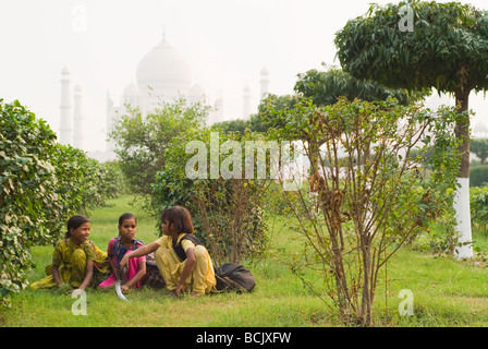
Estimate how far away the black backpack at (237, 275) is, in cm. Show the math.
Endpoints: (215, 278), (254, 278)
Actual size ≈ 35.7 cm
Size in pixels = 254 - 215 = 39 px
Focal length ≈ 630 px
Depth = focal length × actual size / size in pixels = 630 × 35.7 / 39 = 576.7 cm
